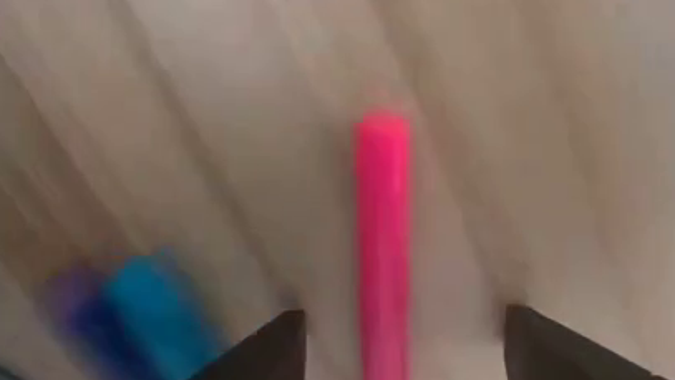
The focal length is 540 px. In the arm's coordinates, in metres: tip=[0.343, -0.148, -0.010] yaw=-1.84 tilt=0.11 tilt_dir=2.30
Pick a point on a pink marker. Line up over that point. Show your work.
Pink marker: at (383, 269)
Going straight down, the gripper lands at: (410, 330)
Gap right in the image ~ -0.006 m
Gap up in the image ~ 0.015 m
Image right, in the arm's axes = (cos(yaw), sin(yaw)) = (cos(-1.84), sin(-1.84)) = (-0.266, -0.964)
Image up, in the arm's axes = (-sin(yaw), cos(yaw)) = (0.964, -0.266)
Move = gap right * image right + gap up * image up = -0.006 * (-0.266, -0.964) + 0.015 * (0.964, -0.266) = (0.016, 0.002) m
New position = tip + move = (0.343, -0.148) + (0.016, 0.002) = (0.359, -0.146) m
Distance to move = sqrt(0.016**2 + 0.002**2) = 0.016 m
Lined up before moving (within 0.02 m)? 0.016 < 0.02, so yes
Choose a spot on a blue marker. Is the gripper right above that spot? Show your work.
Blue marker: at (148, 327)
Going straight down, the gripper lands at: (410, 330)
Gap right in the image ~ -0.053 m
Gap up in the image ~ 0.001 m
Image right, in the arm's axes = (cos(yaw), sin(yaw)) = (cos(-1.84), sin(-1.84)) = (-0.266, -0.964)
Image up, in the arm's axes = (-sin(yaw), cos(yaw)) = (0.964, -0.266)
Move = gap right * image right + gap up * image up = -0.053 * (-0.266, -0.964) + 0.001 * (0.964, -0.266) = (0.015, 0.051) m
New position = tip + move = (0.343, -0.148) + (0.015, 0.051) = (0.358, -0.097) m
Distance to move = sqrt(0.015**2 + 0.051**2) = 0.053 m
Lined up (within 0.02 m)? 0.053 >= 0.02, so no
